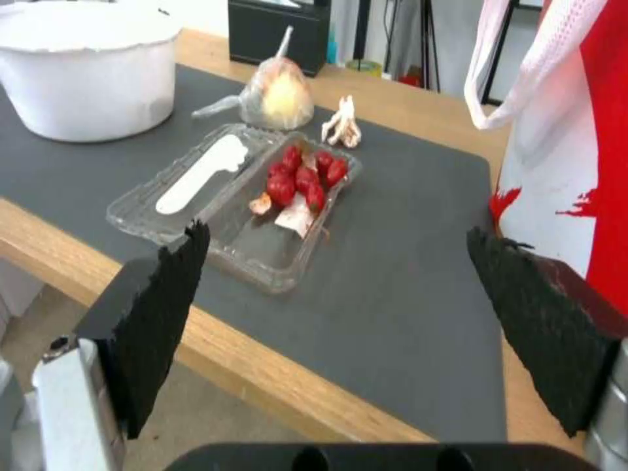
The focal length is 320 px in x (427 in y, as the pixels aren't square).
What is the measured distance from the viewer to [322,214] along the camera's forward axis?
1.137 ft

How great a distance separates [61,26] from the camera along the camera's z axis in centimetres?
47.3

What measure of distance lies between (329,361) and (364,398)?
3.3 cm

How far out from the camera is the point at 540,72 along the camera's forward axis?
0.186 meters

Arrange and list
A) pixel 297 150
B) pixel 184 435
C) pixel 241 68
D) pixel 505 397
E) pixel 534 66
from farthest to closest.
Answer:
pixel 184 435
pixel 241 68
pixel 297 150
pixel 505 397
pixel 534 66

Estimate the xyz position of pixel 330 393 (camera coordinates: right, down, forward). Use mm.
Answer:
(12, 85, 227)

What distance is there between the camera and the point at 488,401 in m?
0.235

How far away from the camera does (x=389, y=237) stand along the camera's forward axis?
0.348m

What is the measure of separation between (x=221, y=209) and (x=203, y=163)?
74mm

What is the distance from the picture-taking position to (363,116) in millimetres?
575

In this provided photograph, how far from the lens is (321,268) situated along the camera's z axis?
30.6cm

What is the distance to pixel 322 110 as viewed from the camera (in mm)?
566

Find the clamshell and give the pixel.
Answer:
(243,195)

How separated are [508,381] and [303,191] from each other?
237 millimetres

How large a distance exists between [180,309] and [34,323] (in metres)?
1.379

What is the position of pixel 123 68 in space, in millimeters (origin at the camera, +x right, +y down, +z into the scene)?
(-229, -151, 380)

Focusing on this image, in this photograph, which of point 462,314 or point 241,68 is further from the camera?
point 241,68

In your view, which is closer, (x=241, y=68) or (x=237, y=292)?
(x=237, y=292)
